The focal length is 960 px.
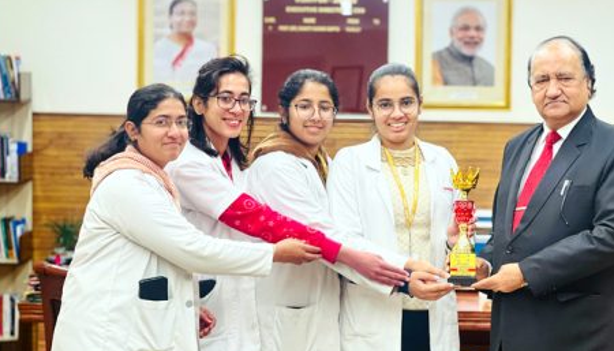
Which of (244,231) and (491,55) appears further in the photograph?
(491,55)

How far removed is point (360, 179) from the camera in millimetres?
2922

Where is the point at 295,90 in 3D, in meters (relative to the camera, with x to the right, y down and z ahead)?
(-0.03, -0.25, 2.91)

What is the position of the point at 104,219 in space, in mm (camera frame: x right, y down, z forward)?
(-524, 114, 2517)

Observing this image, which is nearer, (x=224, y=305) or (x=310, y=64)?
(x=224, y=305)

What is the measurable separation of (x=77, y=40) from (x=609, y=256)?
4.82 metres

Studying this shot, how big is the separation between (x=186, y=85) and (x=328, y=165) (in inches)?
141

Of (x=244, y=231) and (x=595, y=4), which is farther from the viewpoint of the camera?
(x=595, y=4)

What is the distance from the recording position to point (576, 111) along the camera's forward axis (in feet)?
8.61

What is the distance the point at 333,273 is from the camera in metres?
2.90

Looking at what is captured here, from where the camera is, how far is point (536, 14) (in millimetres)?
6438

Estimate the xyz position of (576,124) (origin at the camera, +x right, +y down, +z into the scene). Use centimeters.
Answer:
(75, -14, 263)

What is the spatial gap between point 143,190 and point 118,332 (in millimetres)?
369

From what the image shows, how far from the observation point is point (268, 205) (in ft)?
9.30

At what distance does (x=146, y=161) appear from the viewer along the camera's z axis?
2.61 meters

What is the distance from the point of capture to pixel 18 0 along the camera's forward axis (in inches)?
258

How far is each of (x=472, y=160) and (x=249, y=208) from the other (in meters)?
3.93

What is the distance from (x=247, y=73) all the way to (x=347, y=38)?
3.56 meters

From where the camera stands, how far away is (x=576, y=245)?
2.46 m

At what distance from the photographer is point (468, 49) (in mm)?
6443

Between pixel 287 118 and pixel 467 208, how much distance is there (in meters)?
0.61
